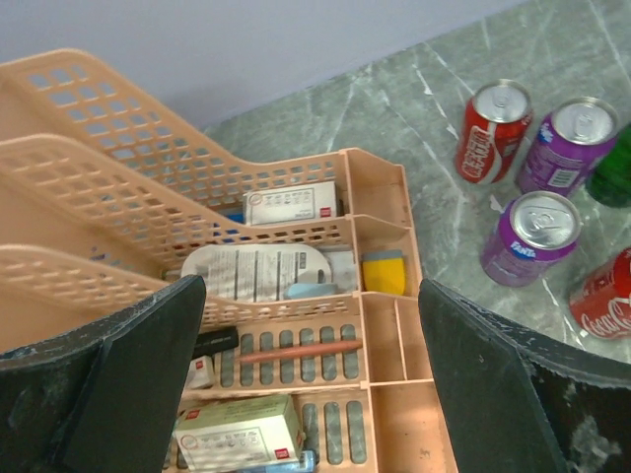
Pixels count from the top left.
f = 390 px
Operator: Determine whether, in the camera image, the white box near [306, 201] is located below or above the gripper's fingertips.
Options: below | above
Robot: above
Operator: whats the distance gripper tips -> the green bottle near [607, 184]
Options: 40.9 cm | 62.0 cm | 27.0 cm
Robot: 40.9 cm
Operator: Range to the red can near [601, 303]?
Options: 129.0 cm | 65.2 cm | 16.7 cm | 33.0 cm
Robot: 33.0 cm
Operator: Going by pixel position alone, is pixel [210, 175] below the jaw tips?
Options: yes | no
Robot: no
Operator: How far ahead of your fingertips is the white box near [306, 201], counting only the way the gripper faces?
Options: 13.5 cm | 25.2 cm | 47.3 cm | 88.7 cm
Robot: 25.2 cm
